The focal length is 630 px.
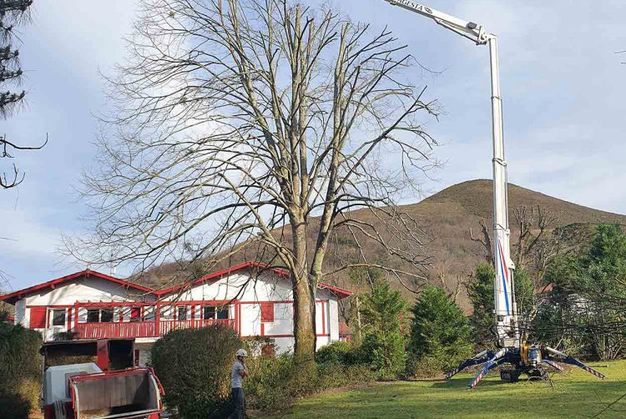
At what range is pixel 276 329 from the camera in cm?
4184

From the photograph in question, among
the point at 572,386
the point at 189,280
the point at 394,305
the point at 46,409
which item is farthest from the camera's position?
the point at 394,305

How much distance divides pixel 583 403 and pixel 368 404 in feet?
16.0

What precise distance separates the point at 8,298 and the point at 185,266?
26.6 meters

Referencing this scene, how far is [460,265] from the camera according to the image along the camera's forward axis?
76.4 metres

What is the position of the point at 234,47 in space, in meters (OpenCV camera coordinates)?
(-2.69, -5.52, 21.59)

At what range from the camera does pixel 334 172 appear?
2155cm

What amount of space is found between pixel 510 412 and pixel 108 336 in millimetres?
30697

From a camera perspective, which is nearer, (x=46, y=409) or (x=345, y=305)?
(x=46, y=409)

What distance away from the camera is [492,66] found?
19.7 m

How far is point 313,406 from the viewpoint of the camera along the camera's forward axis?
616 inches

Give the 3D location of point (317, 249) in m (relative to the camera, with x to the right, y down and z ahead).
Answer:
(0.16, 1.42, 22.12)

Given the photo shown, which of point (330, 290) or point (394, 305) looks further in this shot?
point (330, 290)

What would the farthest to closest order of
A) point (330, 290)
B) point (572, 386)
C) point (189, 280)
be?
point (330, 290) > point (189, 280) > point (572, 386)

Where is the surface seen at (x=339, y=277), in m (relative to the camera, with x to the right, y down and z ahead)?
(2.47, 6.38, 59.34)

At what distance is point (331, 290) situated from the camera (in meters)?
40.7

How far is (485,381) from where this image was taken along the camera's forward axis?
19.1m

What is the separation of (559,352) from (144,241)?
1153 cm

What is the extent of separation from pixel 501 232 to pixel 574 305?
13487 millimetres

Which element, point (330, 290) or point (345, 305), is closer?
point (330, 290)

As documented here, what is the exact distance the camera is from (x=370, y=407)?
14641mm

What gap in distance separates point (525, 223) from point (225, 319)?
19.2m

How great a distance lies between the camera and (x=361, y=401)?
15945 millimetres
